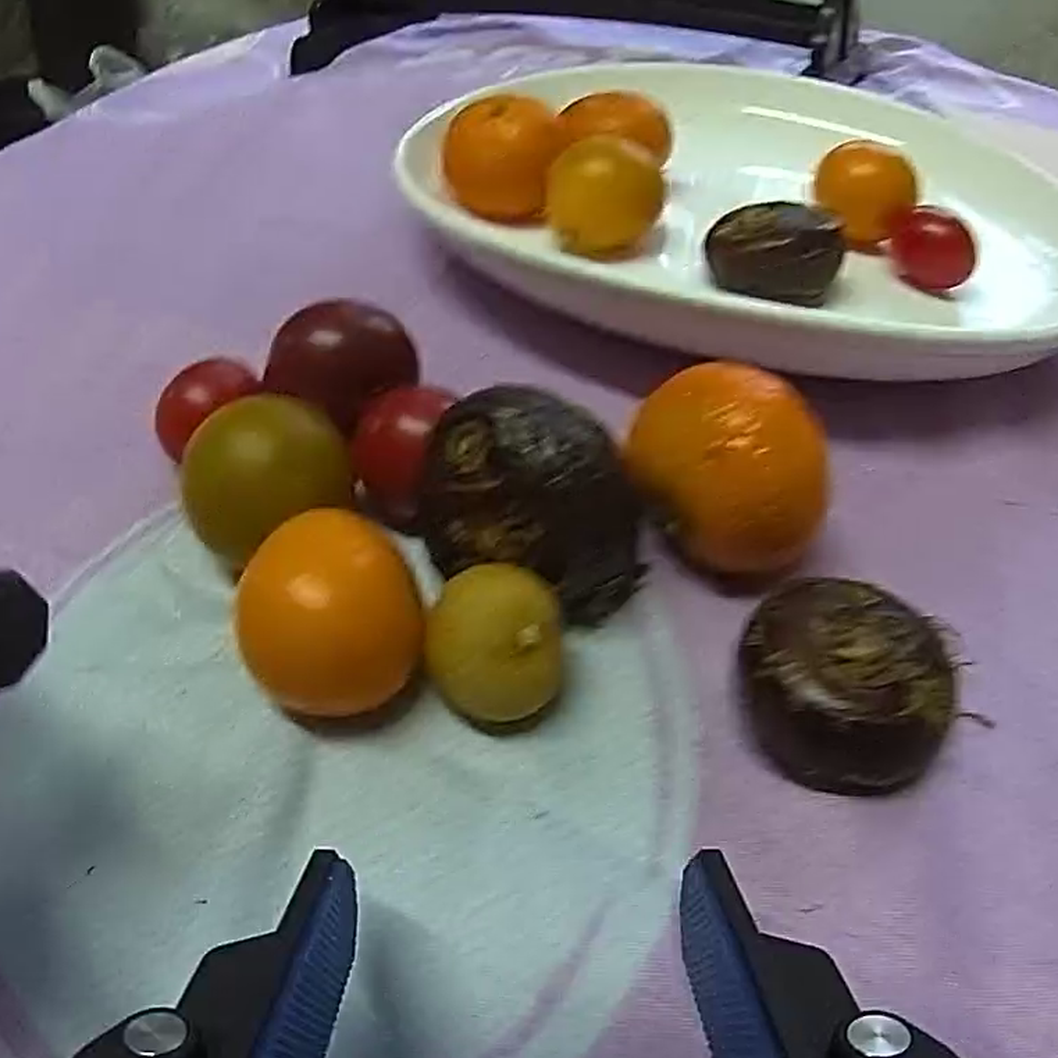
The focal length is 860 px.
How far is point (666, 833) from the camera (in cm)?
14.5
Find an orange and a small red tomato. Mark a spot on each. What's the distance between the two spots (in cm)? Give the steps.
Orange: pixel (727, 451), depth ≈ 15.3 cm
Small red tomato: pixel (203, 388), depth ≈ 19.5 cm
Offset across the image ≈ 12.0 cm
Depth offset = 19.5 - 15.3 = 4.2 cm
Total distance = √(offset across the image² + depth offset²) = √(12.0² + 4.2²) = 12.7 cm
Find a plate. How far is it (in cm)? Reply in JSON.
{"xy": [1044, 288], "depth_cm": 23.8}
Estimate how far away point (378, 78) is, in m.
0.414
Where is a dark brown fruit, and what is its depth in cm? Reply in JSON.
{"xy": [844, 670], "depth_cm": 13.6}
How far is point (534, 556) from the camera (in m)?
0.154
